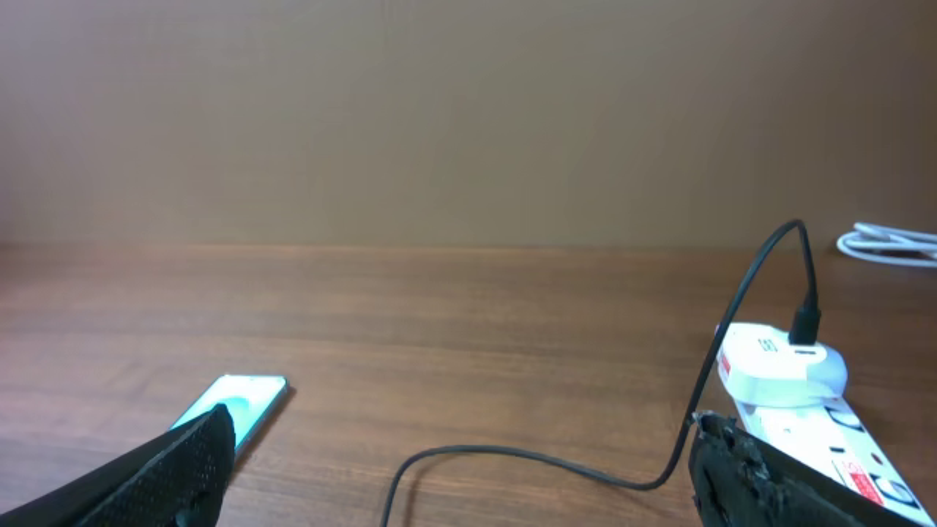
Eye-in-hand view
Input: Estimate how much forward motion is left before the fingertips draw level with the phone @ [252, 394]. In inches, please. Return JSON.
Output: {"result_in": 9.2}
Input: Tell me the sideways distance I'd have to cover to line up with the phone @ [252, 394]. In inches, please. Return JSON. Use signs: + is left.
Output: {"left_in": 6.9}
